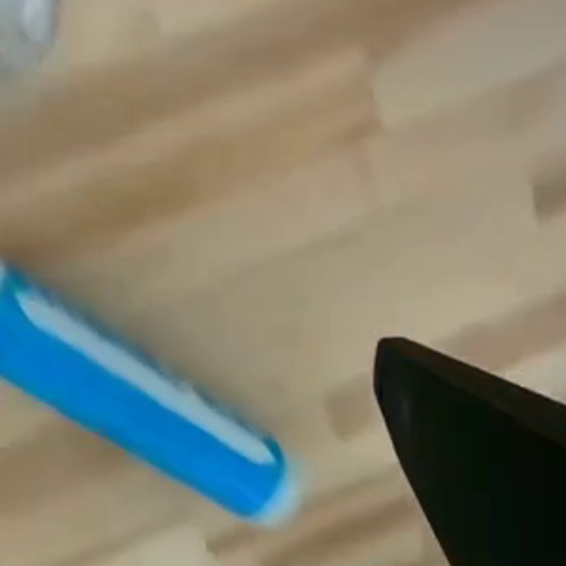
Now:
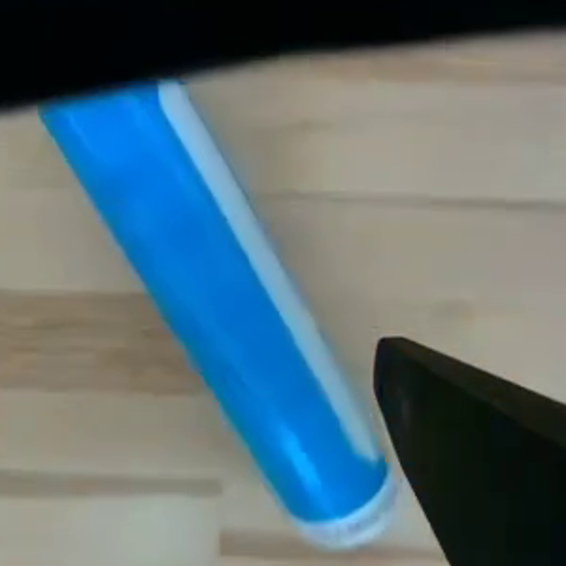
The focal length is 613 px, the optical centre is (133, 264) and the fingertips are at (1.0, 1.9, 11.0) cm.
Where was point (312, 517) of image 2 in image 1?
[250, 509]
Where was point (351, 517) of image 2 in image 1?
[272, 499]
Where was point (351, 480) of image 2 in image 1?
[261, 477]
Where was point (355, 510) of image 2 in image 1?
[272, 494]
